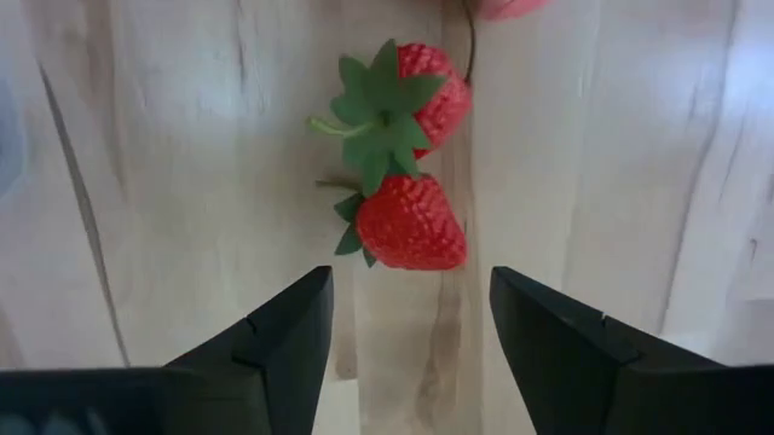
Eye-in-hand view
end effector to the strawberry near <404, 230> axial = 1.4 centimeters
